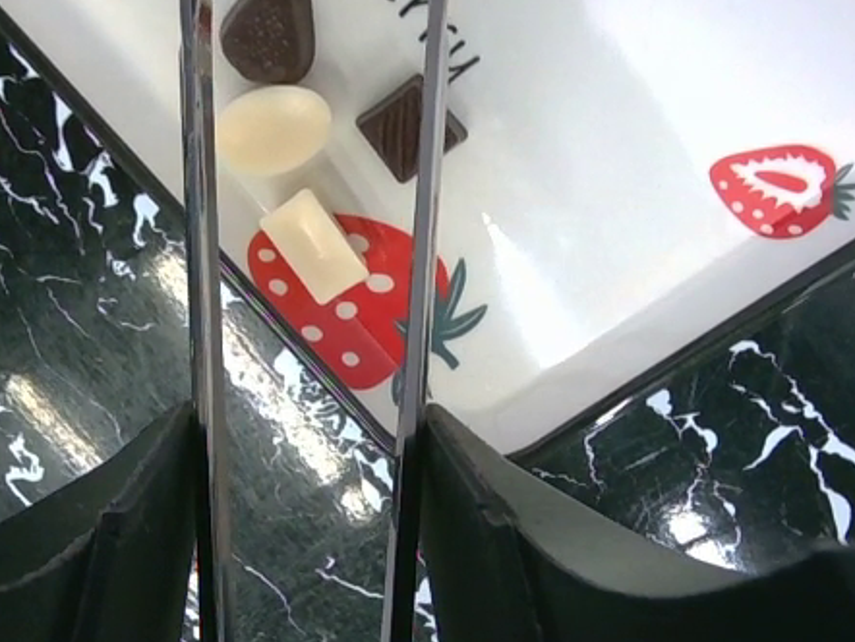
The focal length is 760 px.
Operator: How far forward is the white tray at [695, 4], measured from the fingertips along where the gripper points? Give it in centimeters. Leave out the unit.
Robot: 13.7
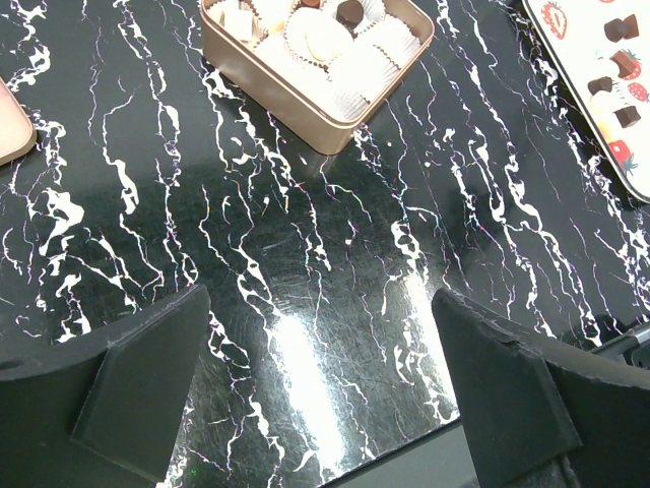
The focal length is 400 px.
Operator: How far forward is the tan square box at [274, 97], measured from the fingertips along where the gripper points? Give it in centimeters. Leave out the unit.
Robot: 27.6
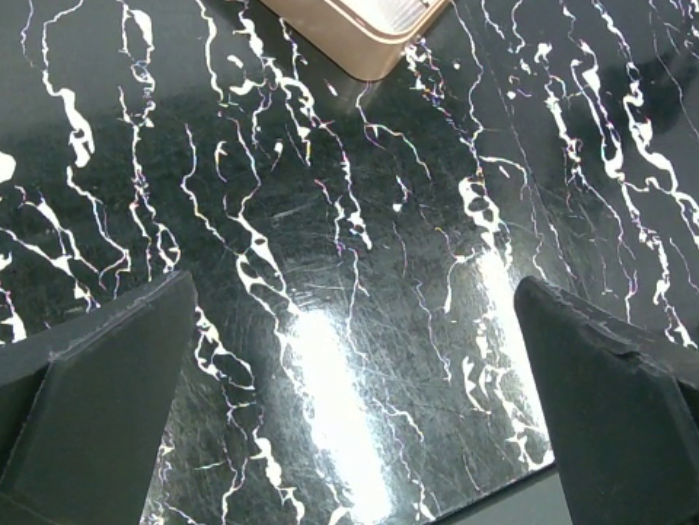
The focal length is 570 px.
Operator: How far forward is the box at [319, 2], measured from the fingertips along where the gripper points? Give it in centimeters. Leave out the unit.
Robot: 25.7
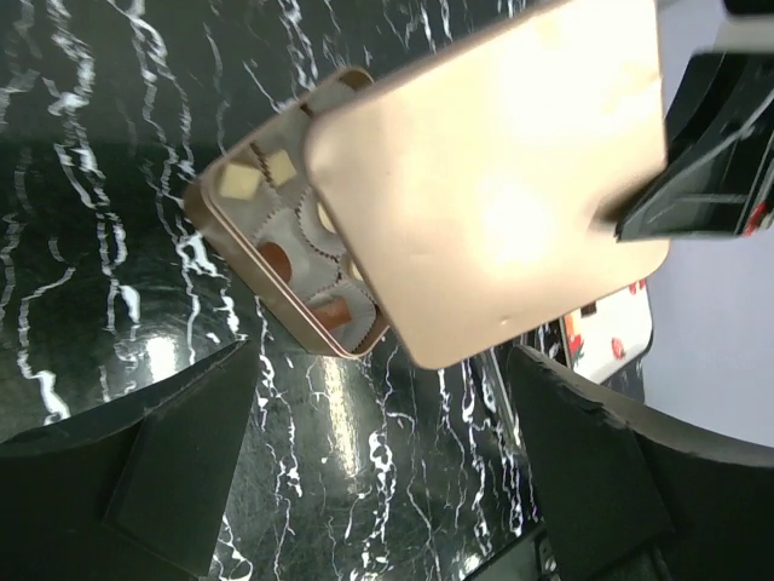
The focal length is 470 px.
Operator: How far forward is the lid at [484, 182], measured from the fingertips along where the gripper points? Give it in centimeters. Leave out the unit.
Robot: 12.6
